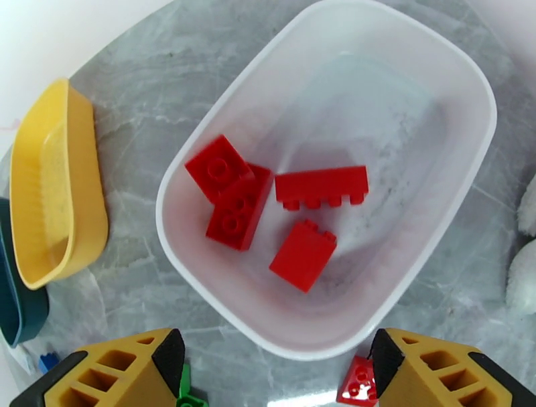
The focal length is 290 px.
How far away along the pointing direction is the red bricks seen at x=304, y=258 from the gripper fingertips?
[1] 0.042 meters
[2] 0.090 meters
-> [2] 0.090 meters
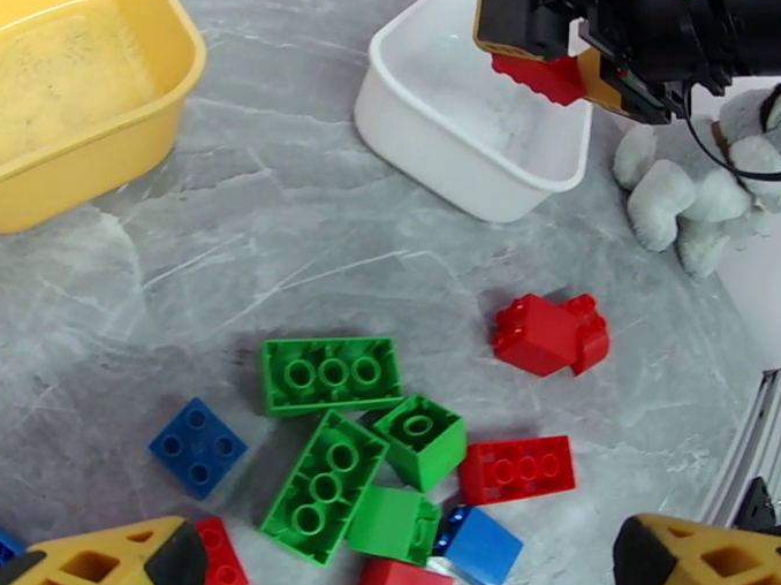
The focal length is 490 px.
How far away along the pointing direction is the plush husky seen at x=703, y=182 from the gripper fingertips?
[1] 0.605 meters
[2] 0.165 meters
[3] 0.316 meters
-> [3] 0.316 meters
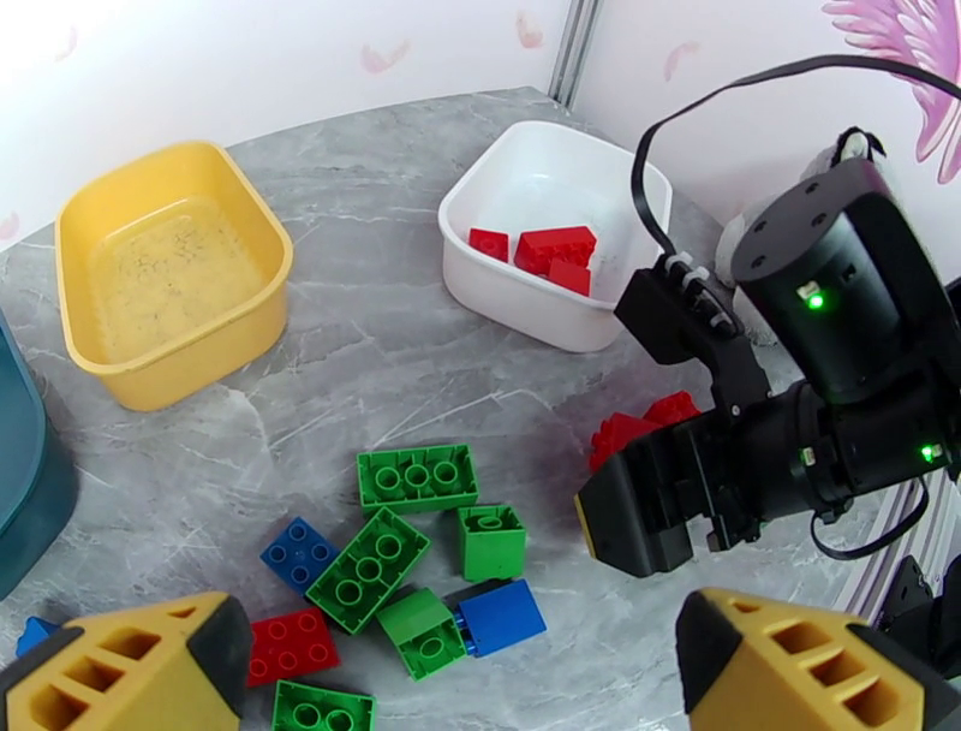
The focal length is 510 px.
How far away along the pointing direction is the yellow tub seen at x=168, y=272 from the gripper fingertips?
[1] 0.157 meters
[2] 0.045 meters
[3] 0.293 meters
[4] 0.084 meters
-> [3] 0.293 meters
